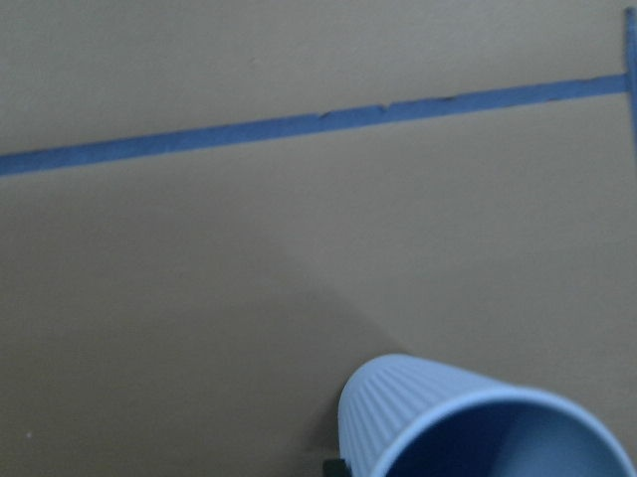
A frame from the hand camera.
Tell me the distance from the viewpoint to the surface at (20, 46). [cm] 21.6
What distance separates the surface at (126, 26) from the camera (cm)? 22.0
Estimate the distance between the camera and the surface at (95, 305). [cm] 21.9
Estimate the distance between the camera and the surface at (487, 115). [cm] 23.4
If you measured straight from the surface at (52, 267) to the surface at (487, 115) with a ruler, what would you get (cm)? 22.4
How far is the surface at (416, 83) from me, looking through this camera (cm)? 23.1
